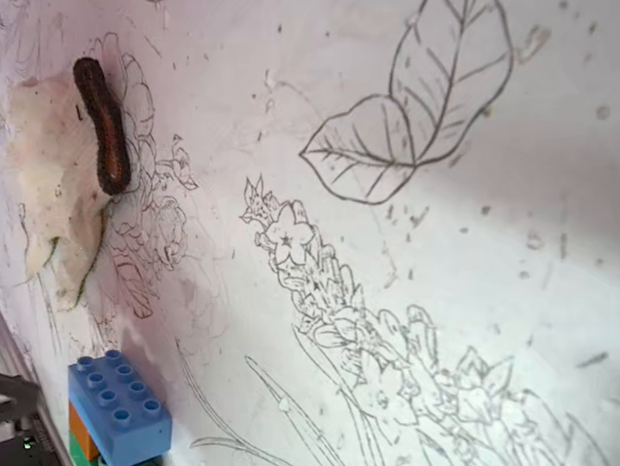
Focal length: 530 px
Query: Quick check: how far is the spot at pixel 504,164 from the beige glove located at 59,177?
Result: Approximately 26.7 cm.
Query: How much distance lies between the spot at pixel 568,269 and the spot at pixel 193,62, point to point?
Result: Approximately 14.6 cm.
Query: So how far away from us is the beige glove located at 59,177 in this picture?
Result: Approximately 30.6 cm.
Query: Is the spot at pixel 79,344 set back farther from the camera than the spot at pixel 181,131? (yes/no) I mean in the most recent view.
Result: Yes.
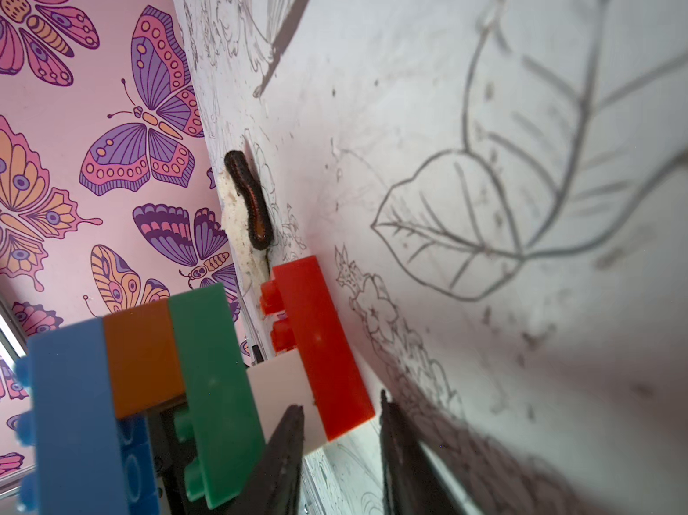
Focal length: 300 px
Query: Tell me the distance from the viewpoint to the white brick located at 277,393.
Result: Approximately 10.3 cm.
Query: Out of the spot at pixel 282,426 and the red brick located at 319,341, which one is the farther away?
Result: The red brick located at 319,341.
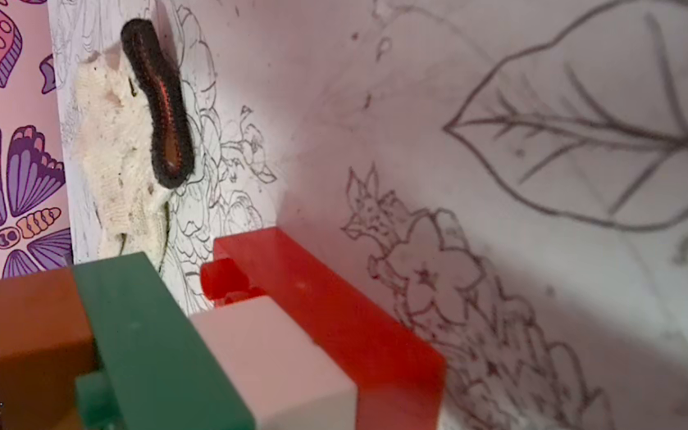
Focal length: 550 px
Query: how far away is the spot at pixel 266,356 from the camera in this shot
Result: Approximately 10.1 cm.
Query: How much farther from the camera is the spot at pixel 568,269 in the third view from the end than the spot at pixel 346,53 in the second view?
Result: 4.3 cm.
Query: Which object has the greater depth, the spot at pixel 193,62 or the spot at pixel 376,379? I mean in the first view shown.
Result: The spot at pixel 193,62.
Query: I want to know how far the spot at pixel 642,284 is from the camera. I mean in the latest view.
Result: Approximately 7.9 cm.
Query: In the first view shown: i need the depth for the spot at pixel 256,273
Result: Approximately 18.7 cm.
